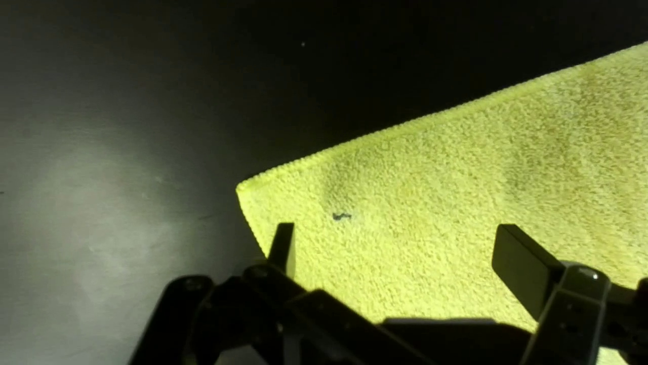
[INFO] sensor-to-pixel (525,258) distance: 0.136 meters
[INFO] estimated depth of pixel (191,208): 0.191 meters
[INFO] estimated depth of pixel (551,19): 0.171 meters
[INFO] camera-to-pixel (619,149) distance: 0.187 meters
